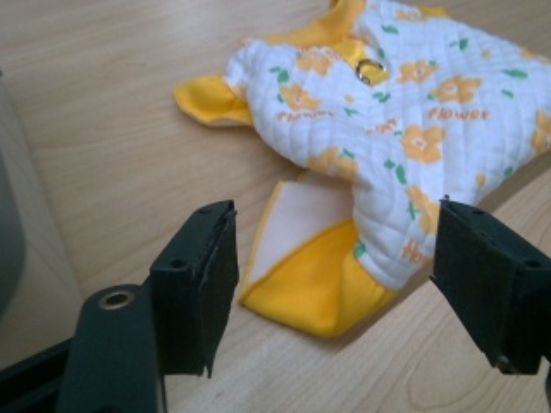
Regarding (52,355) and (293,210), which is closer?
(52,355)

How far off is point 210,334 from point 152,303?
0.60 inches

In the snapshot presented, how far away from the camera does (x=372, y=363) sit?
156mm

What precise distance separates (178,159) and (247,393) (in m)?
0.139

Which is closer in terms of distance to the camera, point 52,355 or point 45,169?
point 52,355

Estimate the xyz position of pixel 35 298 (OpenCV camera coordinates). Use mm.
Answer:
(-71, 27, 114)

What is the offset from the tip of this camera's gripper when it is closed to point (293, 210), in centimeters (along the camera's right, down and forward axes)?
(-0.6, -0.5, 9.1)

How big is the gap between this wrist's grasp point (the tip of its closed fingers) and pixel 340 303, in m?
0.057

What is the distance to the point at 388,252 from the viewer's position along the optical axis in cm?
15.6

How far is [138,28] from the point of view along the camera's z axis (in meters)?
0.325

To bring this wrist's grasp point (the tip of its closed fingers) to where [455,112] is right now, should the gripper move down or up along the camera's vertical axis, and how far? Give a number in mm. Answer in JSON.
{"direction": "up", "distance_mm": 59}

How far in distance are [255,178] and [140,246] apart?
0.239 ft

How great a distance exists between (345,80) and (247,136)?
77mm

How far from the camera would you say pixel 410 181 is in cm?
17.3

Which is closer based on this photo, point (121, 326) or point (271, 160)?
point (121, 326)

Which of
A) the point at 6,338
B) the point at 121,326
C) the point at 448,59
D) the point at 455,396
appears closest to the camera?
the point at 121,326

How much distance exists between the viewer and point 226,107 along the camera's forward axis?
24.1 centimetres

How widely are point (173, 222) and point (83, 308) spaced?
0.138 m

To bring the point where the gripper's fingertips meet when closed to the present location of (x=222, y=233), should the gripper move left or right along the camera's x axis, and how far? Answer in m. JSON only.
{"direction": "left", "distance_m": 0.029}

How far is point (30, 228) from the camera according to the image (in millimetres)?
138

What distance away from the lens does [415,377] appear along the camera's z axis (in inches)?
5.99

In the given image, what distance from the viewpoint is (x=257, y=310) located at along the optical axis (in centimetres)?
17.0

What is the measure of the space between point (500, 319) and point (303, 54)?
0.221 meters

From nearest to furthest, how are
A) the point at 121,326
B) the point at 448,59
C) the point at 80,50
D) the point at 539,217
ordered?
the point at 121,326 < the point at 539,217 < the point at 448,59 < the point at 80,50

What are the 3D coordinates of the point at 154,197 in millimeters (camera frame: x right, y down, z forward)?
(-68, -5, 214)

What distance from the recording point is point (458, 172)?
0.582ft

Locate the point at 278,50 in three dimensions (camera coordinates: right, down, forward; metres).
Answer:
(0.002, -0.102, 0.244)
